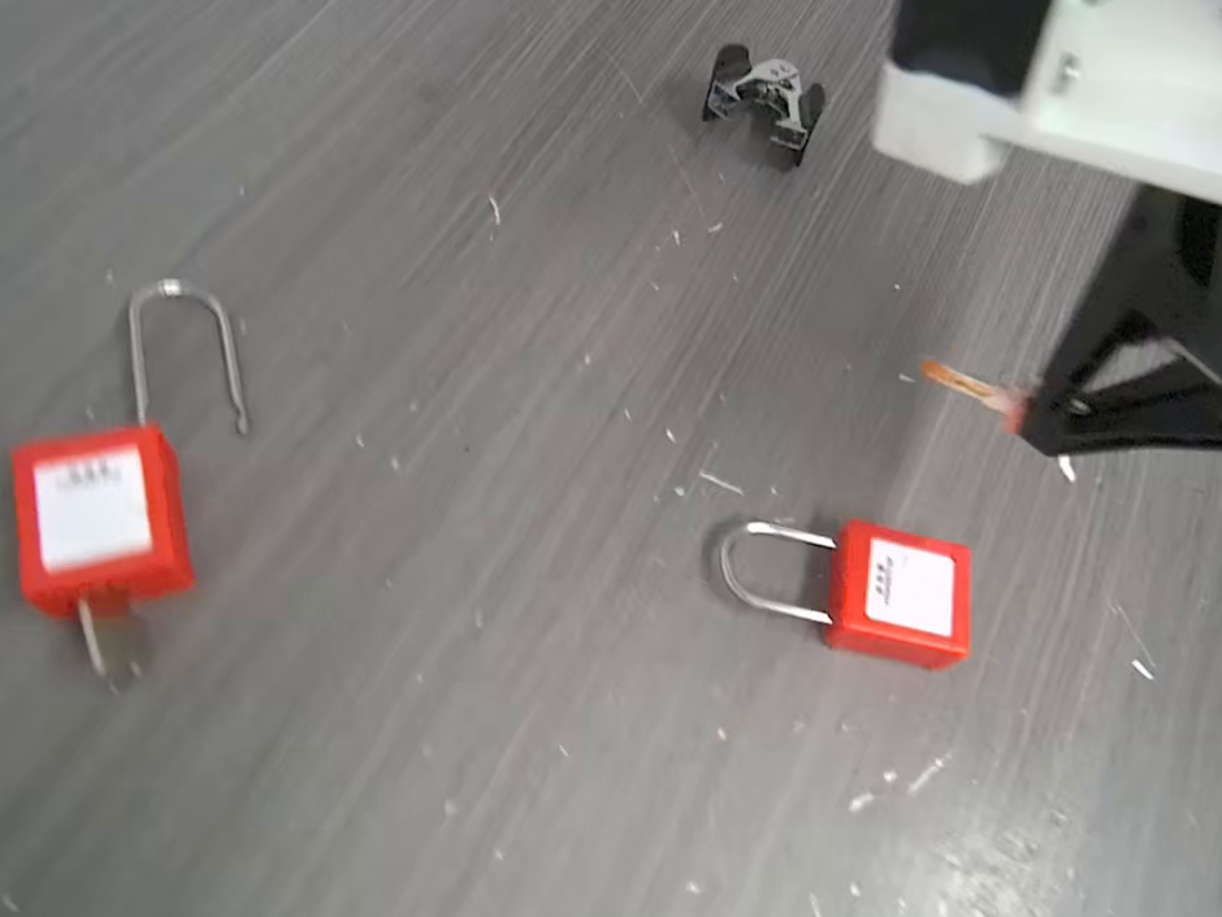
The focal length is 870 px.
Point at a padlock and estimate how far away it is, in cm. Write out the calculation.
Position in the image: (895, 614)
Edges: (833, 647), (860, 520)
Apparent size = √((860 − 833)² + (647 − 520)²) = 130 px
Actual size ≈ 4.2 cm
Depth = focal length × actual size ÷ apparent size = 870 × 4.2 ÷ 130 = 28.1 cm
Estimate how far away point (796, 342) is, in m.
0.351
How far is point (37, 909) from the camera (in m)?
0.231
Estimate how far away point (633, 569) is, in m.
0.301
